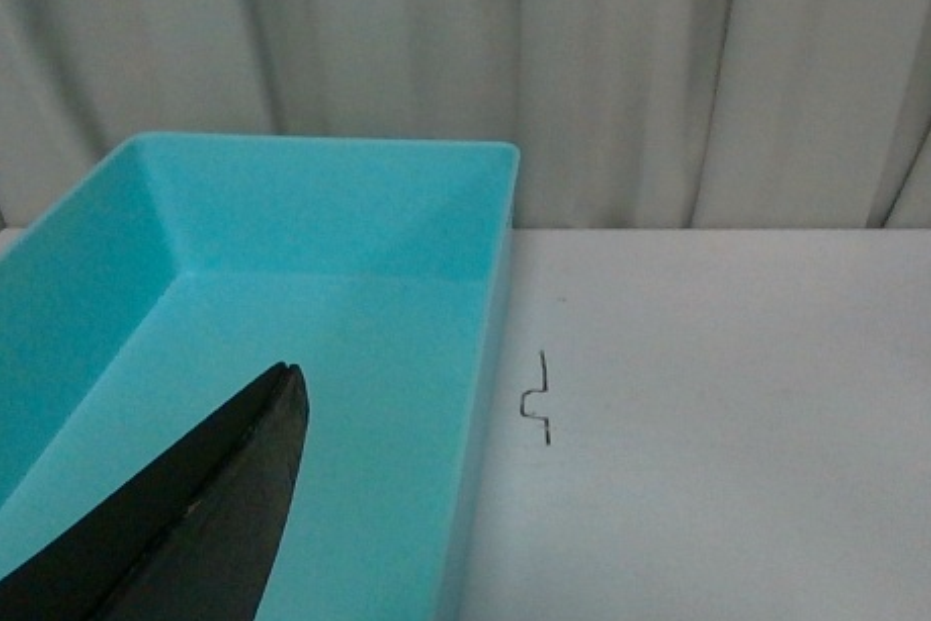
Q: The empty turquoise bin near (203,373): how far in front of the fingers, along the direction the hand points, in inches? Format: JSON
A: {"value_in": 10.7}
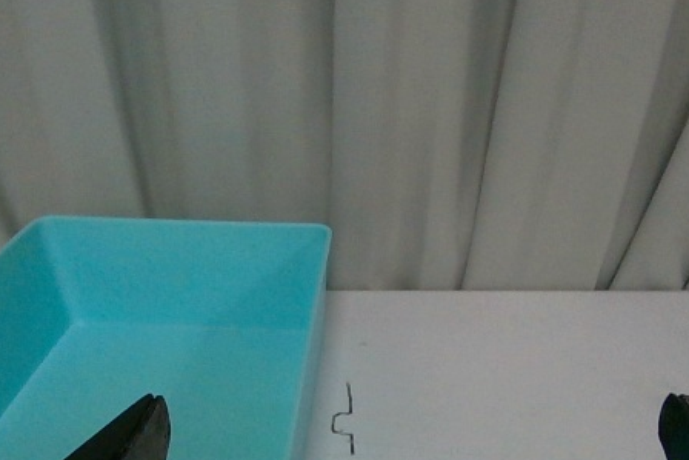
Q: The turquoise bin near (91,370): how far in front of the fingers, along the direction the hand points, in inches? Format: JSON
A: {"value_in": 12.1}
